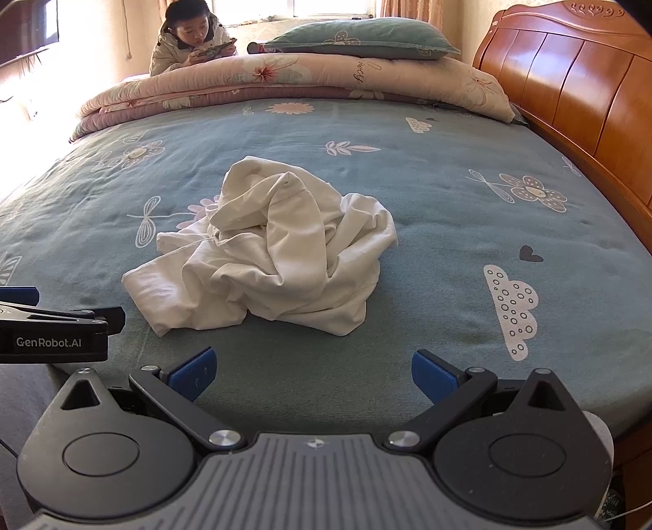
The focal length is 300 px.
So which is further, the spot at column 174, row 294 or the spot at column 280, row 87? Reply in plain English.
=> For the spot at column 174, row 294 versus the spot at column 280, row 87, the deeper object is the spot at column 280, row 87.
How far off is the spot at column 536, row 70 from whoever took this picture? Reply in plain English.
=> The estimated depth of the spot at column 536, row 70 from the camera is 72 cm.
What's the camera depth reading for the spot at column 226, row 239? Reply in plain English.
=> The camera sees the spot at column 226, row 239 at a depth of 29 cm.
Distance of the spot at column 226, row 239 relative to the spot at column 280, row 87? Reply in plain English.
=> The spot at column 226, row 239 lies at a distance from the spot at column 280, row 87 of about 89 cm.
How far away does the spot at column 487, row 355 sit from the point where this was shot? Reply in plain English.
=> The spot at column 487, row 355 appears at a camera distance of 25 cm.
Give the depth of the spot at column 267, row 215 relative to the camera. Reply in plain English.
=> By my estimate, the spot at column 267, row 215 is 30 cm from the camera.
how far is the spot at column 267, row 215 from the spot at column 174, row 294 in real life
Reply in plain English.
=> The vector from the spot at column 174, row 294 to the spot at column 267, row 215 has a length of 13 cm.
